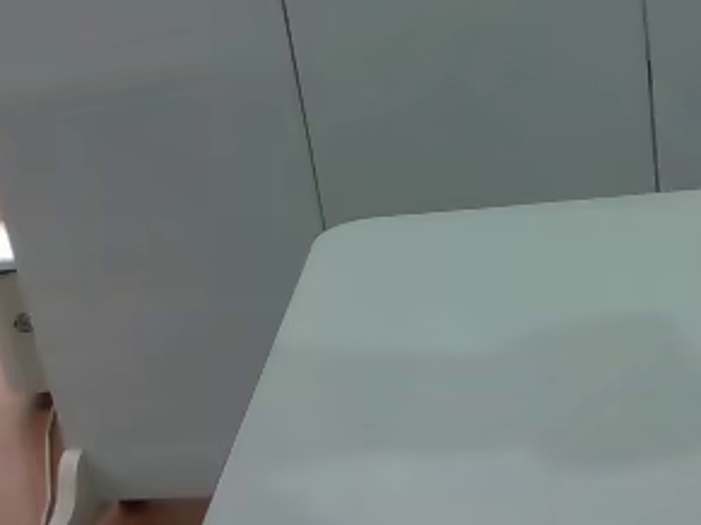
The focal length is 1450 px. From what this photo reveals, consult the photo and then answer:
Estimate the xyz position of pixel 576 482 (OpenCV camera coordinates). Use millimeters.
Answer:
(82, 80, 522)

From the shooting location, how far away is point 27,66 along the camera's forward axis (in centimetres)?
157.5

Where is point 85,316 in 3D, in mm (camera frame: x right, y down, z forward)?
(-296, 62, 1707)

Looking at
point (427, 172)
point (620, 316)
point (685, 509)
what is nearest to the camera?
point (685, 509)

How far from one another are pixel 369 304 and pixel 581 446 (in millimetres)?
169

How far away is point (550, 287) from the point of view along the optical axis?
0.680 metres

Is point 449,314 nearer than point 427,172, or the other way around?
point 449,314

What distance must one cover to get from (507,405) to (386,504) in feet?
0.260

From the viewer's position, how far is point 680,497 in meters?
0.505

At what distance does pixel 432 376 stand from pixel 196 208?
3.333ft

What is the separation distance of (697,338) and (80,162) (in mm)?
1095

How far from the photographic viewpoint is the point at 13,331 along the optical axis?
210.1cm

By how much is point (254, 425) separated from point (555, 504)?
5.40 inches

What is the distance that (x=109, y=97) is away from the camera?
5.138 feet

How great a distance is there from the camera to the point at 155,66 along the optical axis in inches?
60.44

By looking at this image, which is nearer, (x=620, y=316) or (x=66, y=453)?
(x=620, y=316)

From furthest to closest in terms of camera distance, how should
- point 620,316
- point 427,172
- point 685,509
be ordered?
point 427,172
point 620,316
point 685,509

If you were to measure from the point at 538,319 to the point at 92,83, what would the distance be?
999mm

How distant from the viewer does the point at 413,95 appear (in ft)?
4.821

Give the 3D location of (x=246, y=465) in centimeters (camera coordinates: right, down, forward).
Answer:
(-3.9, 7.8, 56.4)

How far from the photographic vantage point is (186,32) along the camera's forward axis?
4.944 ft

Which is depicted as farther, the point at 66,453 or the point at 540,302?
the point at 66,453

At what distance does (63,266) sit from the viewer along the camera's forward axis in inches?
66.27
